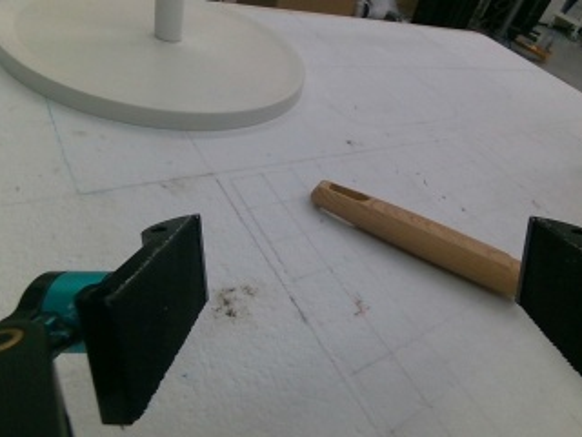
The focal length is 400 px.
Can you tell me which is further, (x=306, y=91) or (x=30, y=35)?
(x=306, y=91)

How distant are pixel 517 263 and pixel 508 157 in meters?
0.18

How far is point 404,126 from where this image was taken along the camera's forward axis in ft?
1.08

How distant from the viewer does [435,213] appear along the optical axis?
24.7 centimetres

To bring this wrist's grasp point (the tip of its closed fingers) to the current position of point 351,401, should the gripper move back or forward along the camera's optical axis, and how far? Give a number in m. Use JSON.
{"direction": "forward", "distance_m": 0.034}

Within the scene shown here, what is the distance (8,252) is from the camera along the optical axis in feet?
0.53

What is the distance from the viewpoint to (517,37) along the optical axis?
3.16 meters

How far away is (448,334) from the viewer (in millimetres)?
179

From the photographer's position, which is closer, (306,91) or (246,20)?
(306,91)

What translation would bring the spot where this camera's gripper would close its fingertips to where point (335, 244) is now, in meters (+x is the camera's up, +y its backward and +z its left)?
(-0.006, -0.093, -0.004)

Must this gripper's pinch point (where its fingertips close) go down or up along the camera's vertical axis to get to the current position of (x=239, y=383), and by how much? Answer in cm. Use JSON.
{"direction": "down", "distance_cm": 5.1}

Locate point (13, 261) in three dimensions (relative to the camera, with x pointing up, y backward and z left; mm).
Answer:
(-16, -158, 105)

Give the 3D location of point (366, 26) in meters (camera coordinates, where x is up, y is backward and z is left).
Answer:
(0.259, -0.524, -0.102)

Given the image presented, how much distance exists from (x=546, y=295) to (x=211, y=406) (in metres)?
0.11

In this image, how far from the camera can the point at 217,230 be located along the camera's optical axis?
19.3 cm

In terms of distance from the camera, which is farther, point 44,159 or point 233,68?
point 233,68

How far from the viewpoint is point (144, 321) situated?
71 millimetres

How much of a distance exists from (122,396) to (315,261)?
13.3 centimetres

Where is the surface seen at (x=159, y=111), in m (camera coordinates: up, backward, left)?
(0.062, -0.237, 0.076)

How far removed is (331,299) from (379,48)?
38.7cm

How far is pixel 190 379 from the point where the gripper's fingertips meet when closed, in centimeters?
7.7

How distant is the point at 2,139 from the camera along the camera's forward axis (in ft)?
0.67

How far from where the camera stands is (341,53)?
0.42 m

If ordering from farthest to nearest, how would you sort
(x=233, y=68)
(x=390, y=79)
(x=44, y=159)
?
(x=390, y=79)
(x=233, y=68)
(x=44, y=159)

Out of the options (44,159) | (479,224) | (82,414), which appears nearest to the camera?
(82,414)

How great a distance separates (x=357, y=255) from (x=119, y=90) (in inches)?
6.66

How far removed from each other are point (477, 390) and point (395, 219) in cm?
8.9
